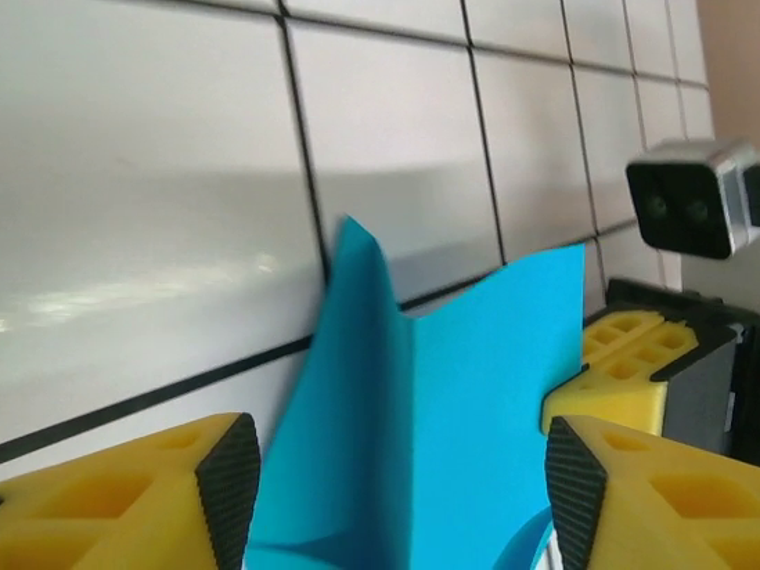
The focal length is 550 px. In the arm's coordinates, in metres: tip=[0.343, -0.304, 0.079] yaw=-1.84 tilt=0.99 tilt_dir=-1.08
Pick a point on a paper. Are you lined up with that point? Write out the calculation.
Paper: at (453, 417)
Where the gripper would land if lowered vertically: (199, 400)
Gap right in the image ≈ 0.058 m
Gap up in the image ≈ -0.007 m
Image right, in the arm's axes = (cos(yaw), sin(yaw)) = (cos(-1.84), sin(-1.84)) = (-0.266, -0.964)
Image up, in the arm's axes = (-sin(yaw), cos(yaw)) = (0.964, -0.266)
Move = gap right * image right + gap up * image up = 0.058 * (-0.266, -0.964) + (-0.007) * (0.964, -0.266) = (-0.022, -0.054) m
Goal = tip + move = (0.343, -0.304) + (-0.022, -0.054) = (0.321, -0.358) m
Length of the move = sqrt((-0.022)^2 + (-0.054)^2) = 0.058 m
Lined up (within 0.02 m)? 0.058 >= 0.02, so no
